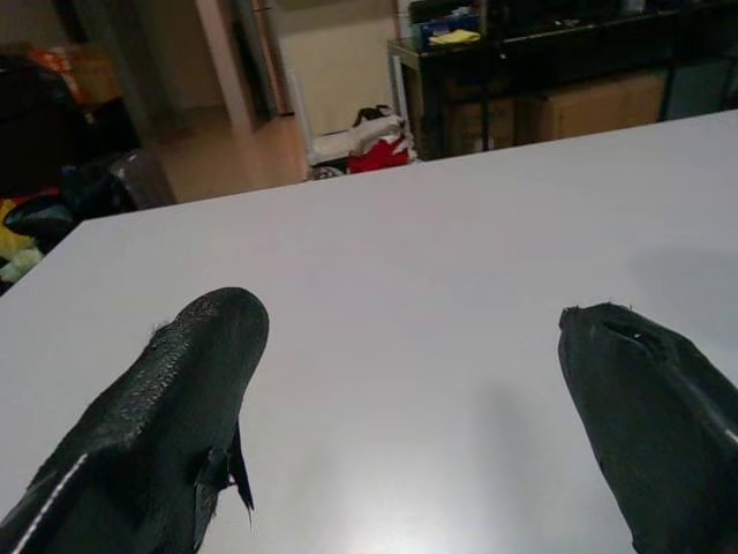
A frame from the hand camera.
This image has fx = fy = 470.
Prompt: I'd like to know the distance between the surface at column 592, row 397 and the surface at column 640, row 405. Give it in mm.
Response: Around 14 mm, point to point.

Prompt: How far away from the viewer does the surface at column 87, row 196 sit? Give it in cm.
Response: Somewhere near 101.5 cm.

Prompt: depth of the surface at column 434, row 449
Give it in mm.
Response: Roughly 238 mm from the viewpoint.

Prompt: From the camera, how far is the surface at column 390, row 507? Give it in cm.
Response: About 21.6 cm from the camera.

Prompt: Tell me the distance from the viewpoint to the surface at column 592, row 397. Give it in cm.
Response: The camera is 8.7 cm from the surface at column 592, row 397.

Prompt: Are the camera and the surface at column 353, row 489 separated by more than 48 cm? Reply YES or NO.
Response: NO

